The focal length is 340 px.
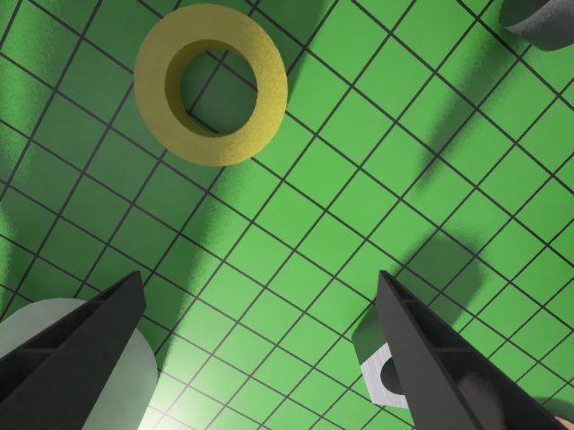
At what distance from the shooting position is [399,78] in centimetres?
13.5

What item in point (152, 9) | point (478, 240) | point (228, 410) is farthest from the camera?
point (228, 410)

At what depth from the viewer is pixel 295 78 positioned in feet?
0.44

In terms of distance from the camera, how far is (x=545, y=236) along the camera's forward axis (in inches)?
6.15

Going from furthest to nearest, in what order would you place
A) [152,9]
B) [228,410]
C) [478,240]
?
[228,410] → [478,240] → [152,9]

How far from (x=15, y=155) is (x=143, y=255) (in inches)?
2.58

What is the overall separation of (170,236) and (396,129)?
0.11 meters

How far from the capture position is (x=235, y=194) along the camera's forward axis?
14.8 centimetres

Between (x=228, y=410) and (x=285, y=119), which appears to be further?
(x=228, y=410)

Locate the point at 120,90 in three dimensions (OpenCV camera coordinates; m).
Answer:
(-0.066, -0.049, 0.135)

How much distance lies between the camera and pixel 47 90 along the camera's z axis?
0.13 meters

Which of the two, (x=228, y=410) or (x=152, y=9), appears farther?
(x=228, y=410)

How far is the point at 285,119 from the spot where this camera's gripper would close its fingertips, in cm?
7.0

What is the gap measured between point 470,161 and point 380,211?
0.141 ft

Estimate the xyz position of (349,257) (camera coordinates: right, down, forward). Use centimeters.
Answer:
(2.9, 2.0, 15.8)

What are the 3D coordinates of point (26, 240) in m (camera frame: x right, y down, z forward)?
(-0.117, 0.011, 0.152)

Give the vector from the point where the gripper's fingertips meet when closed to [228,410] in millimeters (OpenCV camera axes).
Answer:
(-21, 75, 45)

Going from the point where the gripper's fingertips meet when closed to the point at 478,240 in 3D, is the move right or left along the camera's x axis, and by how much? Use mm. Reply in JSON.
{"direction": "right", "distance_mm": 99}

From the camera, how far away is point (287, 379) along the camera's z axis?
17.7cm

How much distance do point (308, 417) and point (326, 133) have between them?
5.92 inches

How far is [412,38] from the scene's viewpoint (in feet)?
0.43

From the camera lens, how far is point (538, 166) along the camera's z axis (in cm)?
14.6

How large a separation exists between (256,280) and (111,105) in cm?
9.7

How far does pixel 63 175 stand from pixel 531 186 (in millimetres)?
202

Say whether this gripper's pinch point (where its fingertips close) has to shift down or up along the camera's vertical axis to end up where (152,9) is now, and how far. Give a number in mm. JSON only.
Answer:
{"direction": "up", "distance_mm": 106}

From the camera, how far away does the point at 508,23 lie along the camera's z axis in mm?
117

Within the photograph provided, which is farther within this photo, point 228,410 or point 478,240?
point 228,410
